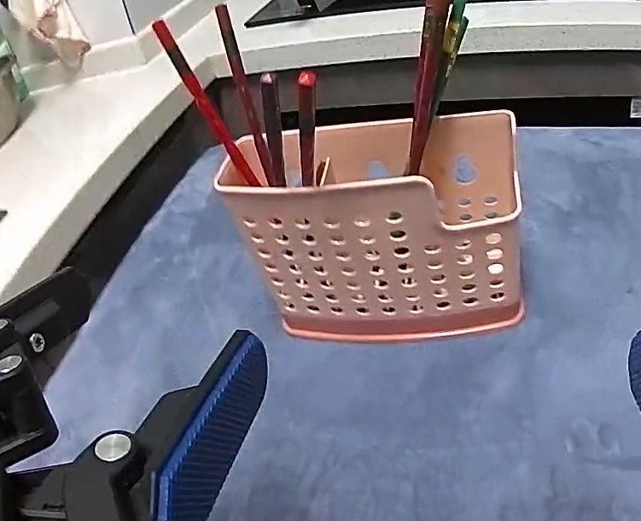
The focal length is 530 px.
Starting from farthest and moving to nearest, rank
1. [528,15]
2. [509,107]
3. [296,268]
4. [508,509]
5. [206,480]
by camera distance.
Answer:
[509,107], [528,15], [296,268], [508,509], [206,480]

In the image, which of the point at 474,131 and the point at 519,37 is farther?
the point at 519,37

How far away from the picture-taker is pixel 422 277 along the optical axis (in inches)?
13.28

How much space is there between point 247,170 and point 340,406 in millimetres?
173

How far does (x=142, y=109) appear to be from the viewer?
68.8cm

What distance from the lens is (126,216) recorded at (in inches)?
25.74

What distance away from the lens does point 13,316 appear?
132 millimetres

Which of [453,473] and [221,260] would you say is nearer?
[453,473]

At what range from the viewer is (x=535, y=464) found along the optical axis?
0.289 meters

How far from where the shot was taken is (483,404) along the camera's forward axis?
329 millimetres

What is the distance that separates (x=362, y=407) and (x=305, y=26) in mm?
630

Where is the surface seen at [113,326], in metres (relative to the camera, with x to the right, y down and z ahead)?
(-0.202, 0.066, 0.481)

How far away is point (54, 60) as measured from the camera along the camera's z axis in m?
0.889

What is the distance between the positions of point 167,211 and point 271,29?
395mm

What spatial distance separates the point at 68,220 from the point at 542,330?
497 millimetres

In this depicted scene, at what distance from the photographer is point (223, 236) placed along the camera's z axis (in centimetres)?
53.2

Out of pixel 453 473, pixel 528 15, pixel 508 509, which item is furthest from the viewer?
pixel 528 15

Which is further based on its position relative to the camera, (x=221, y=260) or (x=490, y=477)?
(x=221, y=260)

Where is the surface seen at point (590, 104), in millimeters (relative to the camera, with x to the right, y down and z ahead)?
(384, -223, 667)

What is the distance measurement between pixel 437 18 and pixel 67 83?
2.902 ft

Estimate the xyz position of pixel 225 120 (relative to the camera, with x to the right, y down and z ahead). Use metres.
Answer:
(-0.168, -0.231, 0.876)

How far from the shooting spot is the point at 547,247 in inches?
15.93

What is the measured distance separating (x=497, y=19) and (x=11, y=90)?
31.47 inches
